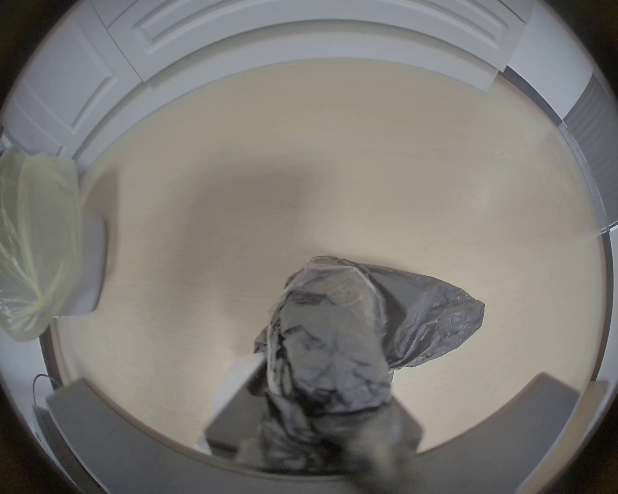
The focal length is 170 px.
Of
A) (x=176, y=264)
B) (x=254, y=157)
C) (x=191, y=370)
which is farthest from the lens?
(x=254, y=157)

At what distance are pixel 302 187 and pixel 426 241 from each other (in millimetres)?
130

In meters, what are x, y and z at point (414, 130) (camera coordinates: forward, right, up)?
(0.170, 0.141, 0.155)

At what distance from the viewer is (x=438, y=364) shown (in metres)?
0.108

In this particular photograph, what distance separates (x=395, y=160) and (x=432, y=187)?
0.165 feet

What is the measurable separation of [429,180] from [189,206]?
0.899 ft

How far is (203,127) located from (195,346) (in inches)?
11.50

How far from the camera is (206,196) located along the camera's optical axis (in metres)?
0.166

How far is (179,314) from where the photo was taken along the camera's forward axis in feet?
0.447

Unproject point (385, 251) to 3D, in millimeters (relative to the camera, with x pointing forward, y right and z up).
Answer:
(138, 67, -4)

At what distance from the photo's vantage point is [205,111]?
203 mm

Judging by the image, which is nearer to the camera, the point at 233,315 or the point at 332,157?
the point at 233,315

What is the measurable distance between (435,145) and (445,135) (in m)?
0.043

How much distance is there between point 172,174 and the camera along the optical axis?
0.178 meters

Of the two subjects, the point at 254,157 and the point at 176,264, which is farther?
the point at 254,157

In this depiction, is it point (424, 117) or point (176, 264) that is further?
point (424, 117)

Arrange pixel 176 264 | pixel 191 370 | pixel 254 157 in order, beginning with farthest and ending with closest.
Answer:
pixel 254 157, pixel 176 264, pixel 191 370

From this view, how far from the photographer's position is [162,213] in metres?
0.167

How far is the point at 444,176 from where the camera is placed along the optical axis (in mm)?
152

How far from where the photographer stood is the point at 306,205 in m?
0.153

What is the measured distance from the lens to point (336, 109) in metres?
0.182

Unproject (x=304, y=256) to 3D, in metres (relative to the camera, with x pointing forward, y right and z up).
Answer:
(0.142, -0.003, -0.008)

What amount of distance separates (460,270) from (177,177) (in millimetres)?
346
